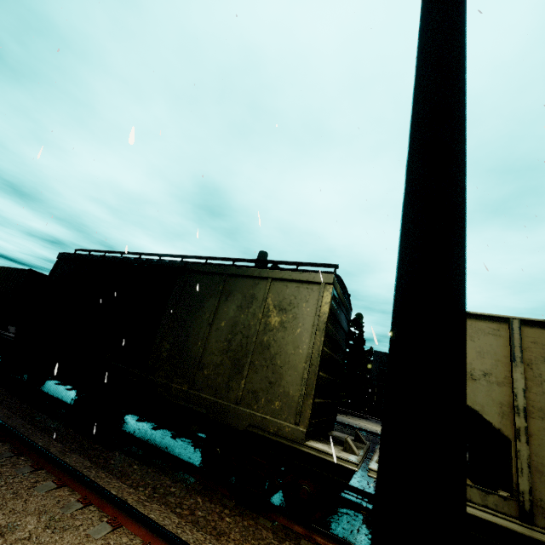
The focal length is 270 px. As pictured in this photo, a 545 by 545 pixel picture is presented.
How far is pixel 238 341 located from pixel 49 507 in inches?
152

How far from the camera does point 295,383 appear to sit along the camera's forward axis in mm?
5516

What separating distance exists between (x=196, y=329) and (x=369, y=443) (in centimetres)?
522

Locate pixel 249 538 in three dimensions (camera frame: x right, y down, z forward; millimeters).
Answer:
(-366, 4314, 4418)

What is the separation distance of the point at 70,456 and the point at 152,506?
2.31m

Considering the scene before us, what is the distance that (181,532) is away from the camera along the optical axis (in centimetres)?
415

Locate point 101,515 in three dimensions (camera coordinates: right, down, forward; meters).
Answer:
(-2.50, 3.55, 3.98)

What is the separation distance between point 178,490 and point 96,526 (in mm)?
1863

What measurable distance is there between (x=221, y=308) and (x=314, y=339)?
2.54 m

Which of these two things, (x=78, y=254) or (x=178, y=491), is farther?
(x=78, y=254)

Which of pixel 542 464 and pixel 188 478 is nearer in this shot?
pixel 542 464

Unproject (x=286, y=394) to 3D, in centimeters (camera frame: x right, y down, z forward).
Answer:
(28, 246, 549)

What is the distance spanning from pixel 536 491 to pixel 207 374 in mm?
5806

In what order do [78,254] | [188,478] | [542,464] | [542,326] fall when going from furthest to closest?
[78,254] > [188,478] > [542,326] > [542,464]

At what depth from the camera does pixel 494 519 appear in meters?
3.80

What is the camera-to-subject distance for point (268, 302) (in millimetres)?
6500

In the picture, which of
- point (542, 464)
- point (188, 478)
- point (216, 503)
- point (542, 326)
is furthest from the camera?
point (188, 478)

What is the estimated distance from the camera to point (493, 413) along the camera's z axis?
4.25 meters

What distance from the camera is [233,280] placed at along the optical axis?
23.5ft

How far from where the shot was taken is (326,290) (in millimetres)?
6055

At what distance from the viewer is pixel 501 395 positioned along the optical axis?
4305 millimetres

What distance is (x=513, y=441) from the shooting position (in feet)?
13.3
